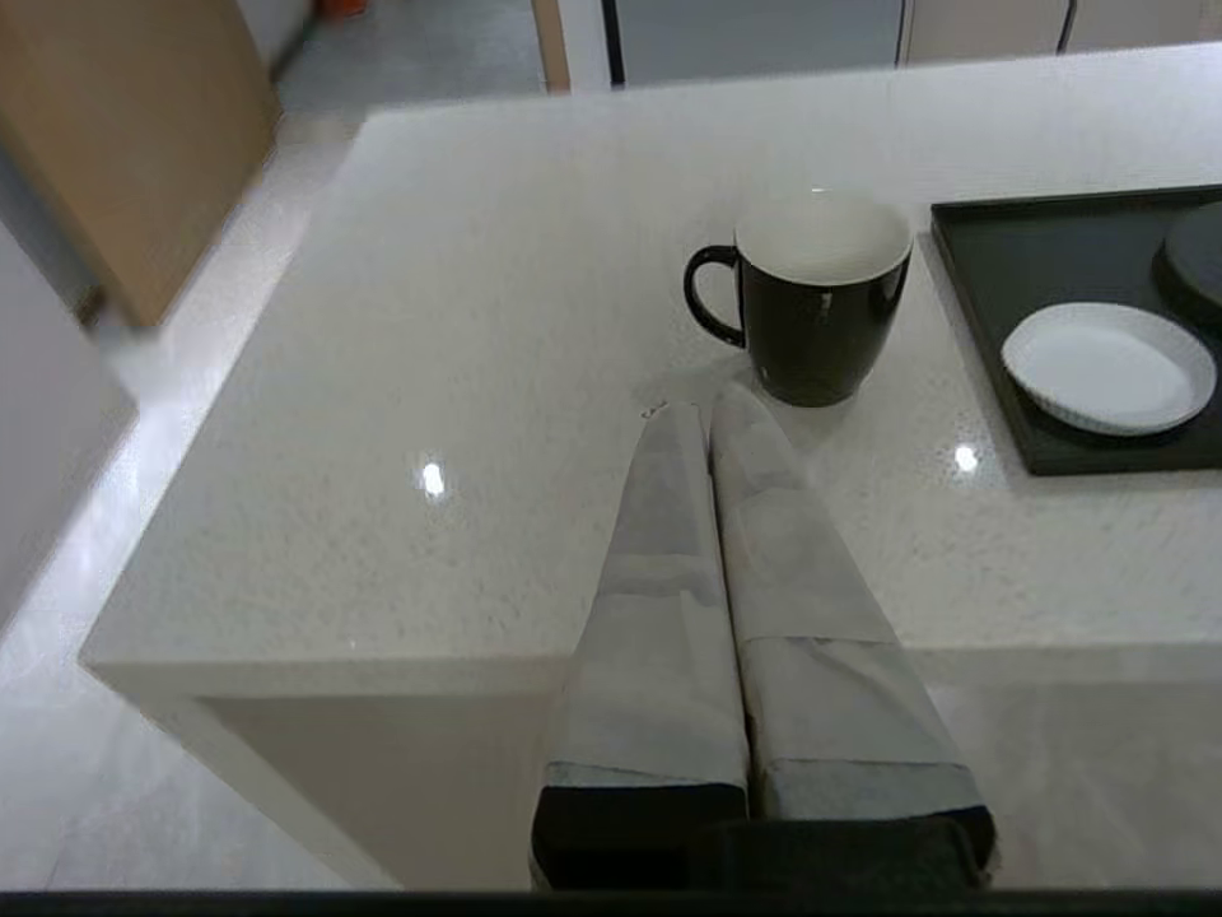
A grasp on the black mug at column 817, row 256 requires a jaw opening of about 107 millimeters.
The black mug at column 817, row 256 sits 466 millimeters from the camera.
